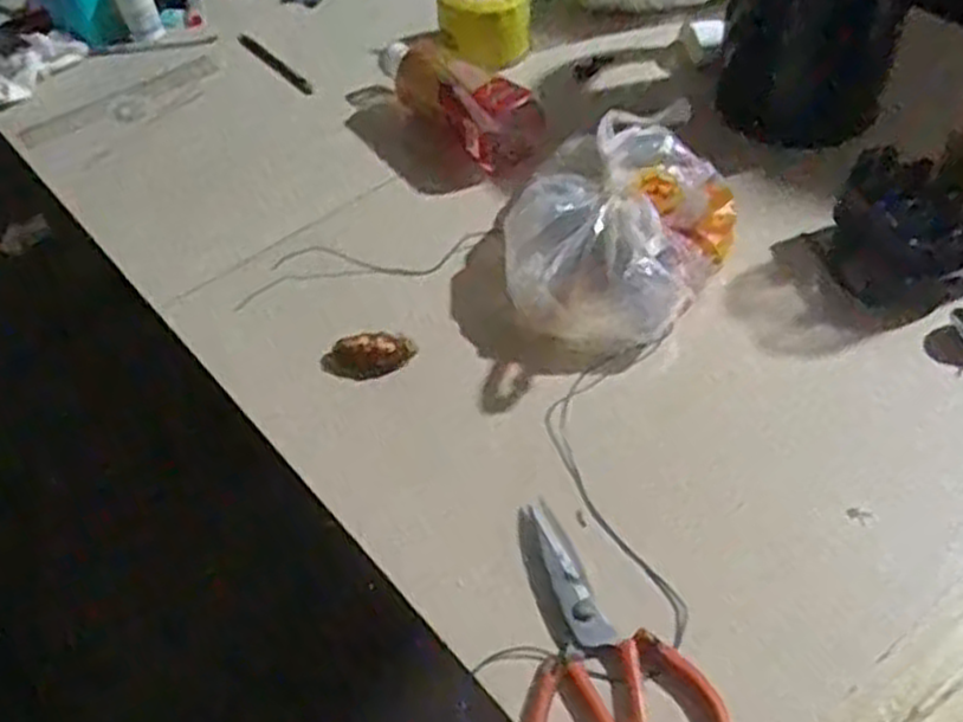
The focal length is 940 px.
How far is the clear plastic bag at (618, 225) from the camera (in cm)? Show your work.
Edge pixels: (618, 110), (618, 351)
True size ≈ 18.2 cm
Apparent size = 351 - 110 = 241 px
Depth = focal length · true size / apparent size = 940 · 18.2 / 241 = 71.0 cm
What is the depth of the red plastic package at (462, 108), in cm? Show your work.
Edge pixels: (395, 42), (533, 157)
True size ≈ 16.0 cm
Apparent size = √((533 - 395)² + (157 - 42)²) = 180 px
Depth = focal length · true size / apparent size = 940 · 16.0 / 180 = 83.6 cm
